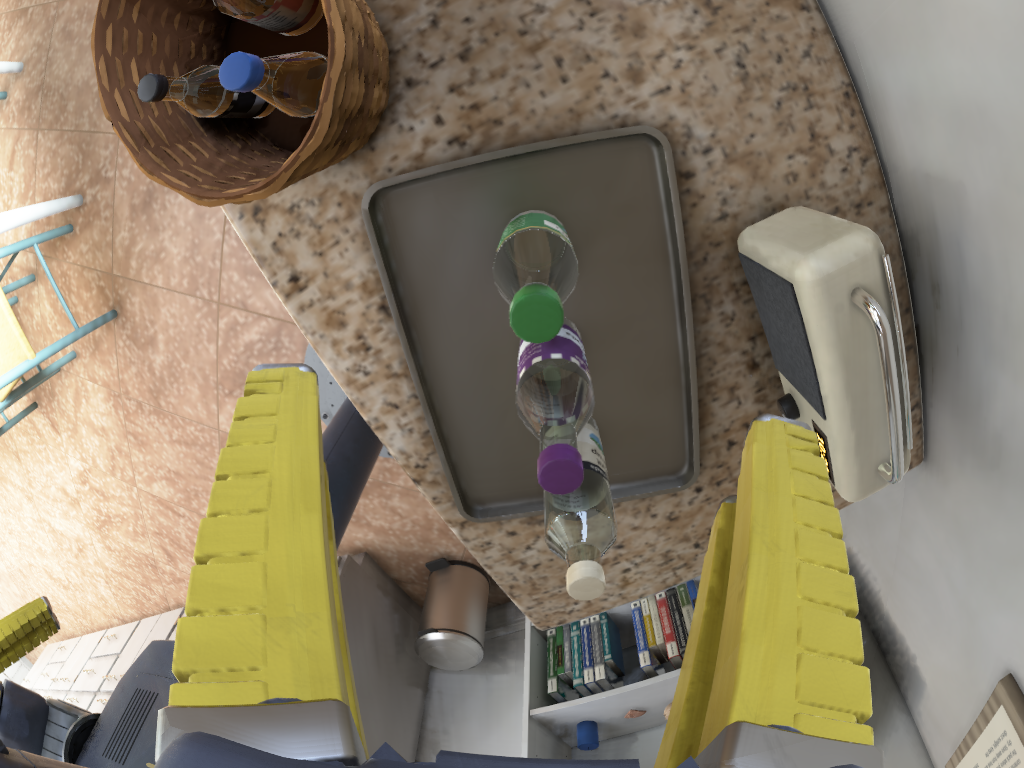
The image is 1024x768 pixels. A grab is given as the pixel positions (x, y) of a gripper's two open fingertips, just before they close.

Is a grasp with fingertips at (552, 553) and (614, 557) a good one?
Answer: Yes

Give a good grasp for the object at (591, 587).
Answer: [[551, 561], [614, 554]]

